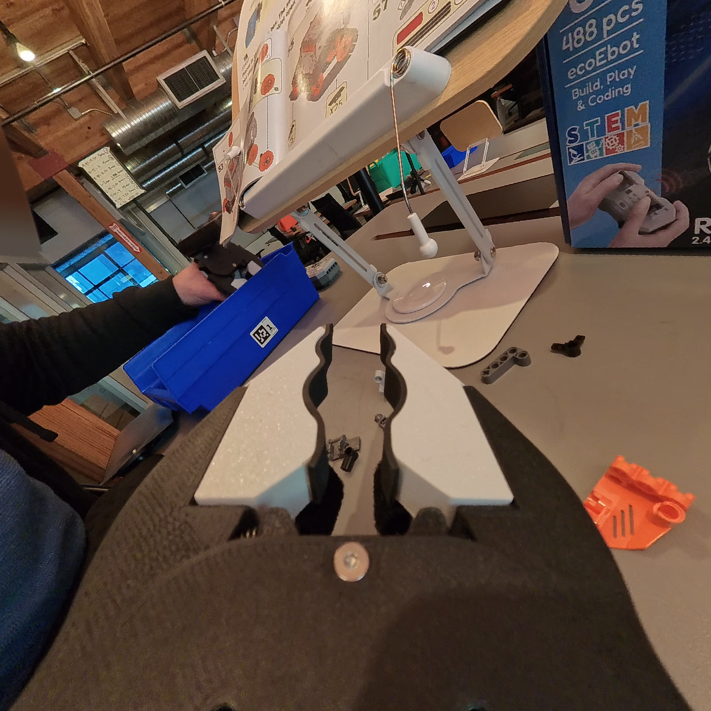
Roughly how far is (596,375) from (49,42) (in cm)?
478.6

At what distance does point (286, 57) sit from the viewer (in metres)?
0.248

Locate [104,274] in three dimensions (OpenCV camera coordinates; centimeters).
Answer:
(-417.6, -135.1, 495.7)

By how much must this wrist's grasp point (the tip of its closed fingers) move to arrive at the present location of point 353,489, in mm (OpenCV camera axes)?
(-2, 104, 46)

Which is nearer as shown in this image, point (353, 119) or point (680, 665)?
point (680, 665)

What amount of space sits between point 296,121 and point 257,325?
0.272 m

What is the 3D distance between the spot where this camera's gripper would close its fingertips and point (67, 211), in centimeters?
623.7

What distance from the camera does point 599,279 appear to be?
0.217 metres

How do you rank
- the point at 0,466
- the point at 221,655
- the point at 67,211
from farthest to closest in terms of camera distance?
the point at 67,211
the point at 0,466
the point at 221,655

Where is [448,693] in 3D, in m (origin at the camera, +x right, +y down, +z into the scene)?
(0.012, 0.042, 0.037)

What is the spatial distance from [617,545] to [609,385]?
8.2cm

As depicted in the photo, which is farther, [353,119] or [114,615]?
[353,119]

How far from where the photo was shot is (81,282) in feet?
15.883

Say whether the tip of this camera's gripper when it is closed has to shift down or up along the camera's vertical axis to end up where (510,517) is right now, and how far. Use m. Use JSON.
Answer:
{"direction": "down", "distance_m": 0.047}

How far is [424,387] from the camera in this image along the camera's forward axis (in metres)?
0.094

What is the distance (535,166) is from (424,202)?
0.233 meters

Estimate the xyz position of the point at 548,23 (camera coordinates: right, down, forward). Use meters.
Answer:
(0.083, -0.142, 0.128)

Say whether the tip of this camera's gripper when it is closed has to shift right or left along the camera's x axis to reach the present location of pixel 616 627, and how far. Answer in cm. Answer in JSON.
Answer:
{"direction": "right", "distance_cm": 4.0}

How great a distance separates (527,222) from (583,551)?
14.52 inches

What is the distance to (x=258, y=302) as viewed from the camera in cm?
44.1

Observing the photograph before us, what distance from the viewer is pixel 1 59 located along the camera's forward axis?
261.8 centimetres

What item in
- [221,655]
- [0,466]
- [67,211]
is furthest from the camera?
[67,211]

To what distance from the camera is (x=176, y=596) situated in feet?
0.149

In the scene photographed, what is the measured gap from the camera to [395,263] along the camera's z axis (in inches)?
18.22

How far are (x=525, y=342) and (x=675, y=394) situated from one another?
82 millimetres

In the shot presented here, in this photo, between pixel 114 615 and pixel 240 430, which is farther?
pixel 240 430

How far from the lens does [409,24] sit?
15.8cm
